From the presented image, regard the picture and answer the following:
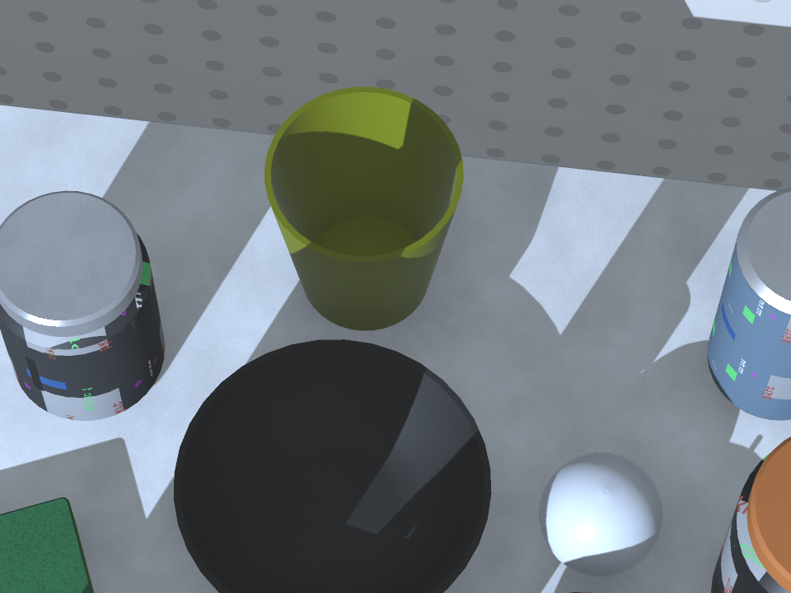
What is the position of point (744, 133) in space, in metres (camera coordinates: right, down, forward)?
(0.209, -0.097, 1.507)

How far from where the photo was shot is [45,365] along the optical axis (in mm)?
1142

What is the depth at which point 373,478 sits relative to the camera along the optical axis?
1187 mm

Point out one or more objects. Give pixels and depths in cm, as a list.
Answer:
- cup [364,201]: 123.6 cm
- jar [78,306]: 111.0 cm

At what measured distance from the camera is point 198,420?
1.160 metres

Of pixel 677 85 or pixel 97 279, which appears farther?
pixel 677 85

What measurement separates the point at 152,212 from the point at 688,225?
26.6cm

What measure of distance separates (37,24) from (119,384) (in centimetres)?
39.1

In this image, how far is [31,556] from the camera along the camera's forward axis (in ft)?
3.761

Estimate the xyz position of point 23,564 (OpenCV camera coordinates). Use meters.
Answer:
(-0.169, 0.122, 1.145)

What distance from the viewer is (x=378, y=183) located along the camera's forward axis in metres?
1.223

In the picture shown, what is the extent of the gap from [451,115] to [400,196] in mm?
314

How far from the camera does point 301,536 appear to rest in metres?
1.174

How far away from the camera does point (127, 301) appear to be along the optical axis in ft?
3.677

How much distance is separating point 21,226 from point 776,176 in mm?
584

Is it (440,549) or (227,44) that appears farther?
(227,44)

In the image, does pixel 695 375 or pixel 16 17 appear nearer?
pixel 695 375

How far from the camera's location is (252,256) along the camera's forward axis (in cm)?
124.2
